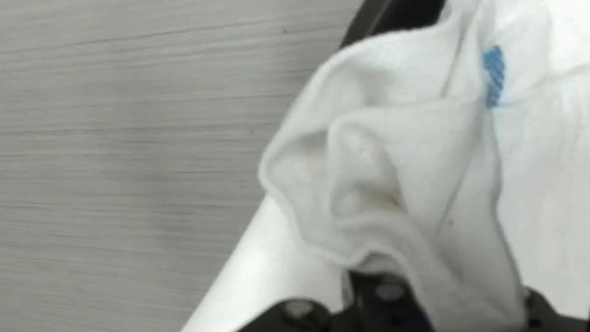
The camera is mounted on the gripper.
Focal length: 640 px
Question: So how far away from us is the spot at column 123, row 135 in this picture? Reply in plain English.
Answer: Looking through the camera, the spot at column 123, row 135 is about 31.0 centimeters away.

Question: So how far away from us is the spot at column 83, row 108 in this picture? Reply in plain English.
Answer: Looking through the camera, the spot at column 83, row 108 is about 31.4 centimeters away.

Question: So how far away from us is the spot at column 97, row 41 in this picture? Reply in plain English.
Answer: Looking through the camera, the spot at column 97, row 41 is about 29.5 centimeters away.

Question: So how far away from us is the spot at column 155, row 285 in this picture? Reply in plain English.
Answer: Looking through the camera, the spot at column 155, row 285 is about 34.1 centimeters away.

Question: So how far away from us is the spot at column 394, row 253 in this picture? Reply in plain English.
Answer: Looking through the camera, the spot at column 394, row 253 is about 12.9 centimeters away.

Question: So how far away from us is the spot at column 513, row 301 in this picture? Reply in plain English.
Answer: Looking through the camera, the spot at column 513, row 301 is about 12.4 centimeters away.

